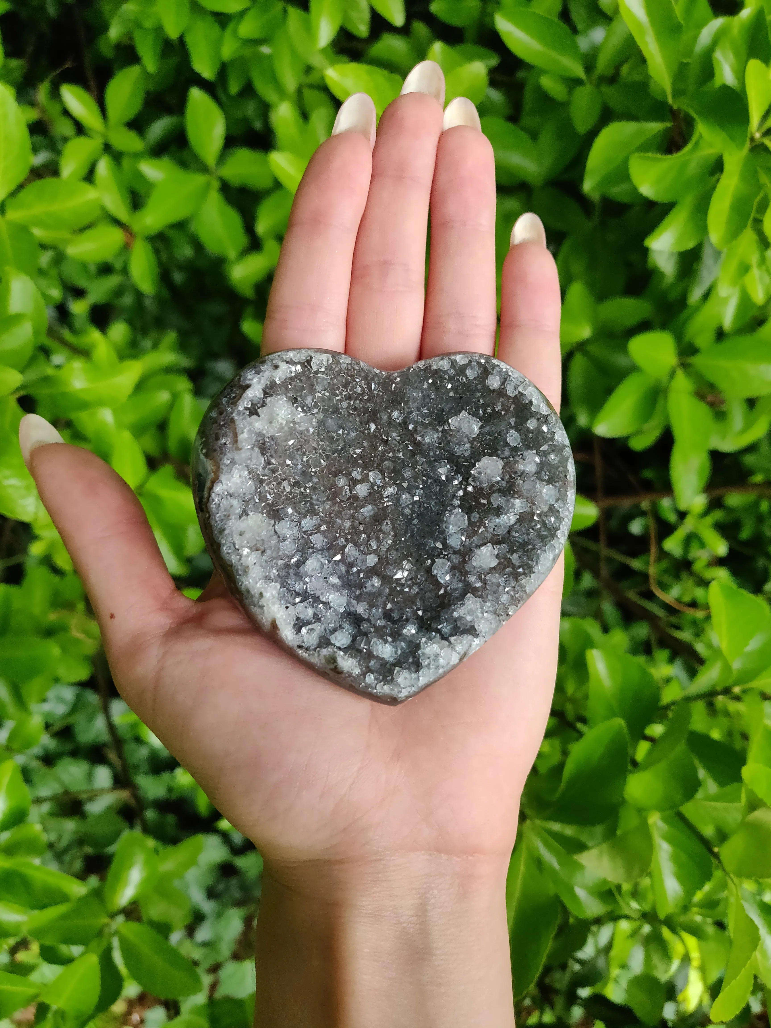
Jaw opening for the black amethyst geode heart at pixel [381, 507]? Give it in metres.
Answer: 0.083
Let me know the depth of the black amethyst geode heart at pixel [381, 507]. Give it in metres.
Answer: 0.188
